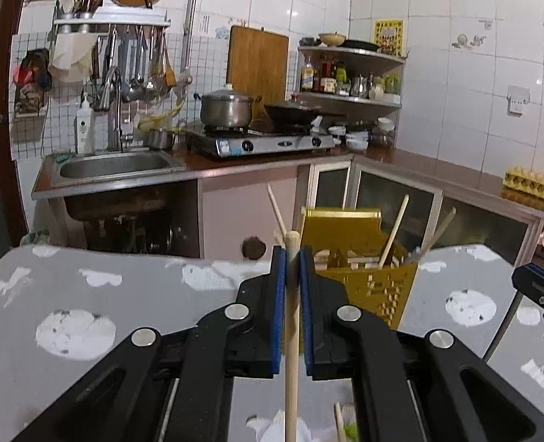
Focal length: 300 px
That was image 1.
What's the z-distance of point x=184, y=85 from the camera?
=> 1.368 meters
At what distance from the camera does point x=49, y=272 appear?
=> 0.399 meters
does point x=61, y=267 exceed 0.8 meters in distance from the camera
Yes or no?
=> No
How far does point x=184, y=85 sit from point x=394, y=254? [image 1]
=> 1.381 meters
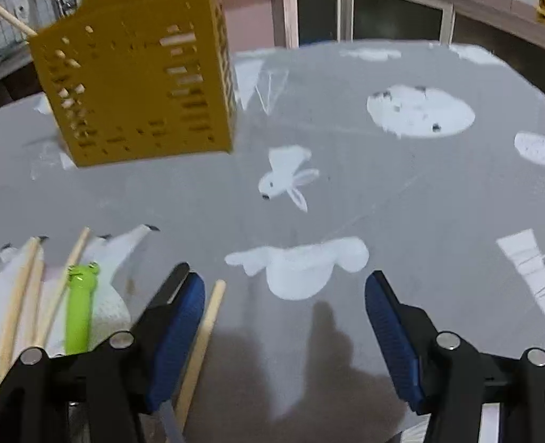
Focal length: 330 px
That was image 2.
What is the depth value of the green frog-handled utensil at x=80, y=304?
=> 0.161 meters
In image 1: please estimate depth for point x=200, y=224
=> 1.165 meters
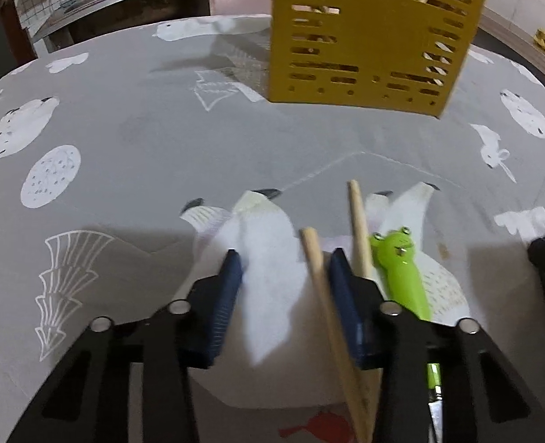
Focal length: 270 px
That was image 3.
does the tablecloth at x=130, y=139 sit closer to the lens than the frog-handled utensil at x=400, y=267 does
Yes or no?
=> No
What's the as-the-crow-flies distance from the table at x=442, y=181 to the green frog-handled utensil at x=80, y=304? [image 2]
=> 0.249 meters
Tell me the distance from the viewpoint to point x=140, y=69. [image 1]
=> 1.211 meters
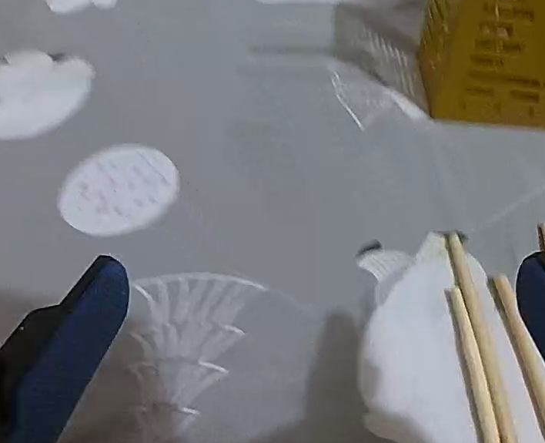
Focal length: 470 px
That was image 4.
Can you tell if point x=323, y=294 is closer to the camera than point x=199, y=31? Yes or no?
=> Yes
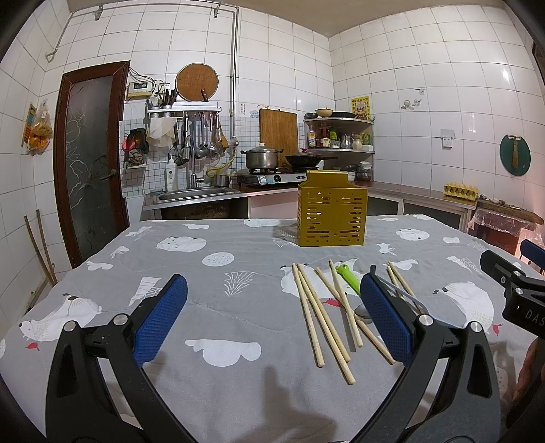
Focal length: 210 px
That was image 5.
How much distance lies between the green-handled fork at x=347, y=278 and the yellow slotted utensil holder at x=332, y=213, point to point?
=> 0.169 meters
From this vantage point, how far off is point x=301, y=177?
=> 1.531 meters
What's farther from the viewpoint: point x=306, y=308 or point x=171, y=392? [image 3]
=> Point x=306, y=308
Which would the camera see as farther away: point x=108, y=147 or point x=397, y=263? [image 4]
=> Point x=108, y=147
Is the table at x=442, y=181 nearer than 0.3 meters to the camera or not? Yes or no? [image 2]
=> Yes
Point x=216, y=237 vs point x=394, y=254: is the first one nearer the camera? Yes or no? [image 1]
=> No
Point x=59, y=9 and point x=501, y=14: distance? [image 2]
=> 1.701 meters
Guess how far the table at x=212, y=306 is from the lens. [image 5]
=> 0.251 meters
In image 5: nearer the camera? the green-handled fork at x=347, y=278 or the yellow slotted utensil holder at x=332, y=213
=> The green-handled fork
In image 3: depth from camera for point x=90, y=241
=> 0.127 meters
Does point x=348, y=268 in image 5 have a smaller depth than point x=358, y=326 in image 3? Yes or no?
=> No
